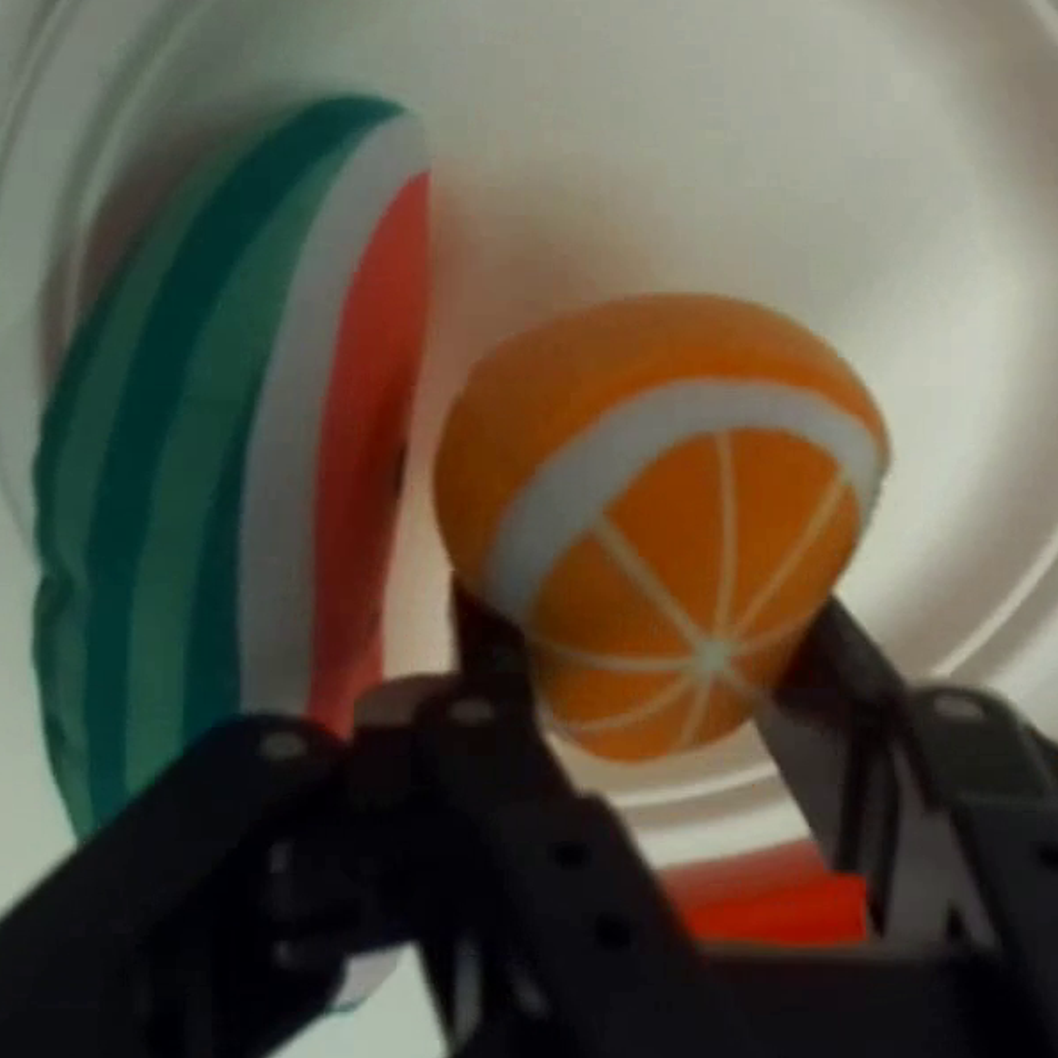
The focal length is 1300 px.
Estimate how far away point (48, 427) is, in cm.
17.0
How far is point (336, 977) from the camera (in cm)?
12.2
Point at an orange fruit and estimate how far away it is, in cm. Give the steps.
Location: (662, 456)
Edges: (457, 398), (819, 610)
Span in the image = √((819 - 457)² + (610 - 398)²) = 420 px
Physical span ≈ 4.8 cm
Distance = focal length × physical span / span in the image = 1300 × 4.8 / 420 = 14.9 cm
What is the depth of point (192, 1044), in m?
0.100
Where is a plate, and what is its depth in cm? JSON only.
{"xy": [820, 79], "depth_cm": 18.0}
